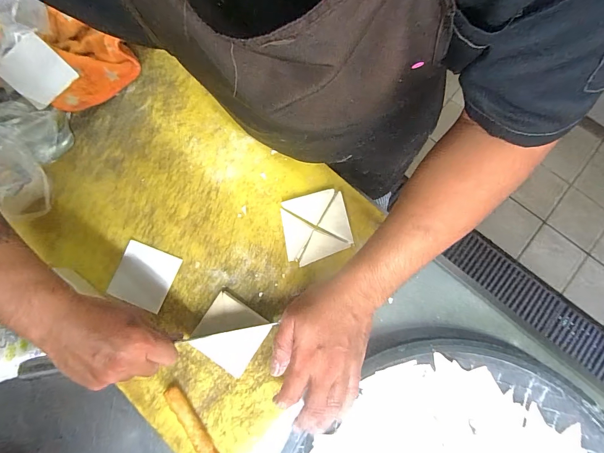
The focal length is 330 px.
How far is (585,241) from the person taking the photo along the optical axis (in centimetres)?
126.2

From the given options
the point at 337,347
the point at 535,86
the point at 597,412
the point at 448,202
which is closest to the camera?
the point at 535,86

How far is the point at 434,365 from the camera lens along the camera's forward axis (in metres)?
0.410

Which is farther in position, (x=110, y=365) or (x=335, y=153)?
(x=335, y=153)

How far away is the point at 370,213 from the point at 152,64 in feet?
1.315

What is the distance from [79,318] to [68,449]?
21.2 centimetres

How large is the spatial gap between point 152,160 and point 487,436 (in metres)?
0.568

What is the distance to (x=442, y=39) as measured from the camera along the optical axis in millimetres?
221

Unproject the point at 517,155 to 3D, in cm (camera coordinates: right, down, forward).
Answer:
(18.3, -6.0, 27.9)

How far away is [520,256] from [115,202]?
139.7cm

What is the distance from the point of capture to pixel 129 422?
42.4 cm

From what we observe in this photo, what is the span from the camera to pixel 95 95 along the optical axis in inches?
19.22

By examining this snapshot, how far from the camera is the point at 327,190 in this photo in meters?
0.456

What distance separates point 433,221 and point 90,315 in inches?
13.87

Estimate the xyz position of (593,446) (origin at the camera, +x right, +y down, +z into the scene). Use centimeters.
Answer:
(34.5, 26.0, 39.0)

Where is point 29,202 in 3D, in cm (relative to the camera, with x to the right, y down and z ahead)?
(-36.4, -3.2, 44.0)

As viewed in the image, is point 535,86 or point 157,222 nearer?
point 535,86

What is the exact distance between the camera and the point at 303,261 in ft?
1.420

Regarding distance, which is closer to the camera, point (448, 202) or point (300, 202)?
point (448, 202)

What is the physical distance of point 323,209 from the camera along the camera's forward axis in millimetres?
450

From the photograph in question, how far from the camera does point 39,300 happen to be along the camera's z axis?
31.0 centimetres

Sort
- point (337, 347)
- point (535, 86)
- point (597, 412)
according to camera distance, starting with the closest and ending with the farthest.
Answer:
1. point (535, 86)
2. point (337, 347)
3. point (597, 412)

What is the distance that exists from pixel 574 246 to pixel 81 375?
1.564 m
